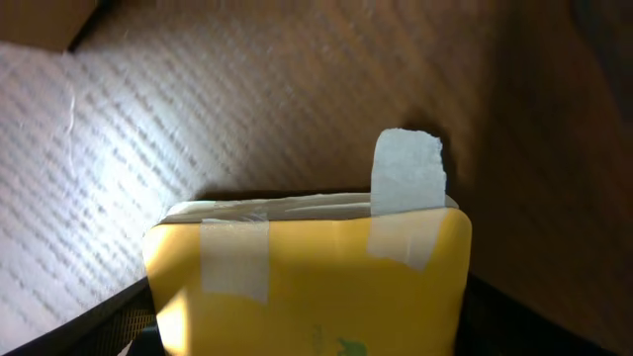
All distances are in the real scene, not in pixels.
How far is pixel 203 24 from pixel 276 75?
0.023 metres

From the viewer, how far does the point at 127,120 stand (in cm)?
8.8

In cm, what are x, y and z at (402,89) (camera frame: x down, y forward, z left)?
(-2.4, 8.7, -2.4)

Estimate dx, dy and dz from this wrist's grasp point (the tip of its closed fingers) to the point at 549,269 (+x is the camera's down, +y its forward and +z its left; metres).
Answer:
(-0.006, 0.005, -0.074)

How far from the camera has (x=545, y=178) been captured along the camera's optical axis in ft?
0.306

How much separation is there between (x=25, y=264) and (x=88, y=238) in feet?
0.072

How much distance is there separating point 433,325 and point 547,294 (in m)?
0.055

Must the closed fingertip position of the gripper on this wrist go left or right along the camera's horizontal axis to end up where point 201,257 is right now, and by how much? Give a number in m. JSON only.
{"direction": "left", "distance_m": 0.025}

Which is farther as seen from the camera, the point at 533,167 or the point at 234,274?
the point at 533,167

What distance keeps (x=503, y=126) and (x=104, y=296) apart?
130 mm

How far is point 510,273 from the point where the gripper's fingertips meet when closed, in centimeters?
6.3

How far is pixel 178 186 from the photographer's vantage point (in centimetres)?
9.2

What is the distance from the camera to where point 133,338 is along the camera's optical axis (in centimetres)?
6.7

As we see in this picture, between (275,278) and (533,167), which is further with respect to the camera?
(533,167)

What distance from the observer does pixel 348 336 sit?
0.073m

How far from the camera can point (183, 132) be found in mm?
89

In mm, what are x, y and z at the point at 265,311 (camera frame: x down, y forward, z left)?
(30, 73, 11)

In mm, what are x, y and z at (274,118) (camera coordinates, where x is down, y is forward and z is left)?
(-16, 88, 11)

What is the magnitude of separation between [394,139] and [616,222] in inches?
2.98

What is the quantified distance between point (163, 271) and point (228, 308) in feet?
0.056

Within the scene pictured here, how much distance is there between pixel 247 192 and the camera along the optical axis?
9.3 cm

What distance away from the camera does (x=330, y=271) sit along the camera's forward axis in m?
0.071

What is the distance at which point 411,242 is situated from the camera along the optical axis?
0.070 metres
